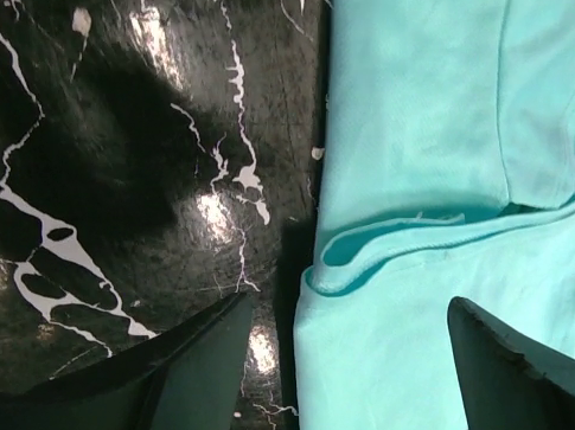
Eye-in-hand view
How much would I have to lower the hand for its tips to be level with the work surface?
The tips are 0.062 meters up.
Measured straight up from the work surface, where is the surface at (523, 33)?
Its height is 0.016 meters.
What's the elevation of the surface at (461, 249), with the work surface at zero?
It's 0.018 meters up.
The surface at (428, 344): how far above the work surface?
It's 0.017 meters up.
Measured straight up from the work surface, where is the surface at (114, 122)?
It's 0.000 meters up.
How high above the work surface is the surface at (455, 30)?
Its height is 0.016 meters.
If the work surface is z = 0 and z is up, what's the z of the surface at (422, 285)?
It's 0.017 meters up.
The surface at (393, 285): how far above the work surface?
It's 0.019 meters up.
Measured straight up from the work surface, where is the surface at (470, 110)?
Its height is 0.015 meters.
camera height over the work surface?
The camera is at 0.166 meters.
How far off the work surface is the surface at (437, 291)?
Its height is 0.016 meters.
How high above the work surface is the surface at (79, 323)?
Its height is 0.000 meters.
